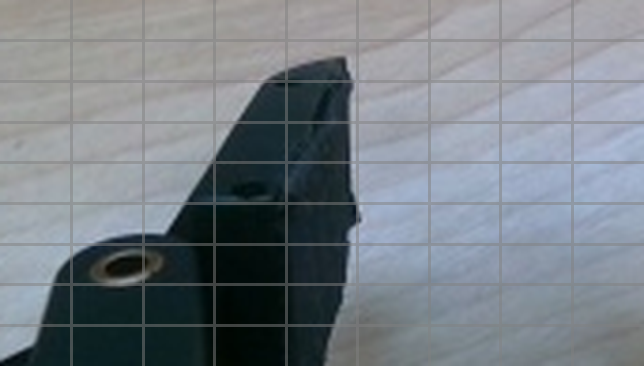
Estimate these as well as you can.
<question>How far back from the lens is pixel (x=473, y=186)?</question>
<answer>Somewhere near 130 mm.</answer>
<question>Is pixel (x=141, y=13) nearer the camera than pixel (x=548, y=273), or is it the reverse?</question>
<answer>That's pixel (x=548, y=273).</answer>
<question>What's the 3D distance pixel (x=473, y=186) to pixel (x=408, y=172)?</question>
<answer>Somewhere around 11 mm.</answer>
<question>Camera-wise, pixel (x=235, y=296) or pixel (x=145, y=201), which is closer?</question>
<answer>Should be pixel (x=235, y=296).</answer>
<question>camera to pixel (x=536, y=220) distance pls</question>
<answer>I'd say 126 mm.</answer>
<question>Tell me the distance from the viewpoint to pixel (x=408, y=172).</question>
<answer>132 mm, roughly.</answer>
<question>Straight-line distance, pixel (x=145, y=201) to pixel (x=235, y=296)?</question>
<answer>Looks like 62 mm.</answer>
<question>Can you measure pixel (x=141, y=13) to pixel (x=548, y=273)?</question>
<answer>approx 85 mm</answer>
